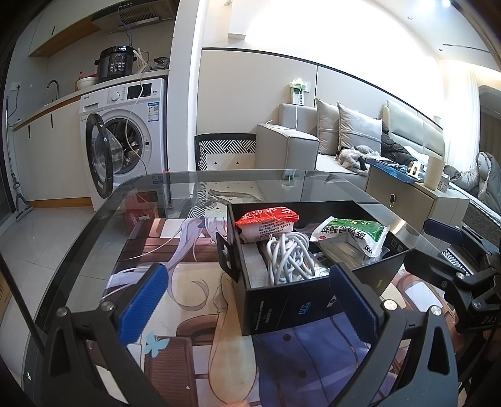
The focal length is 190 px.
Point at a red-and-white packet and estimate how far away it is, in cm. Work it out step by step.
Location: (258, 224)
Edge pixels: (240, 228), (298, 217)
Apparent size = √((298 − 240)² + (228 − 217)²) = 59 px
Actual size ≈ 5.8 cm
Distance = focal length × actual size ÷ apparent size = 190 × 5.8 ÷ 59 = 18.7 cm
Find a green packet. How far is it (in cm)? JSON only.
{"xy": [369, 234], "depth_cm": 16.6}
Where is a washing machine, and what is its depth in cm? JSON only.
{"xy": [112, 153], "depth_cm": 73.4}
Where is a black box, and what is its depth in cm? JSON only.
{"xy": [293, 304], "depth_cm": 13.3}
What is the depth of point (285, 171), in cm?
61.2
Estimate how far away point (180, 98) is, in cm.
92.0
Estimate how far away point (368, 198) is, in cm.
46.8
